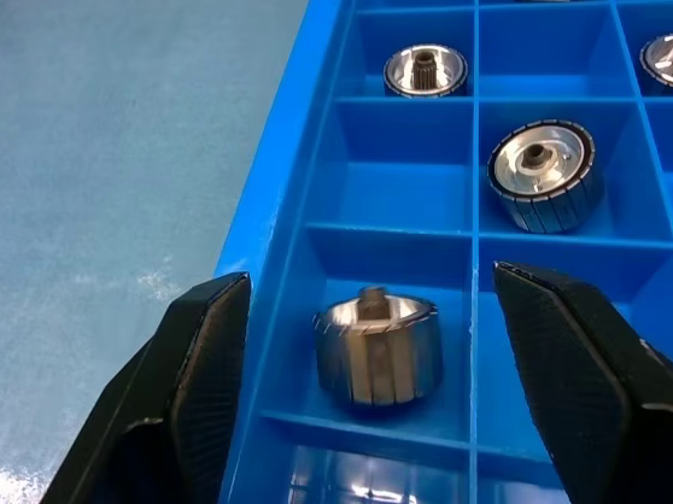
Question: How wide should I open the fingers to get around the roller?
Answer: Around 0.037 meters

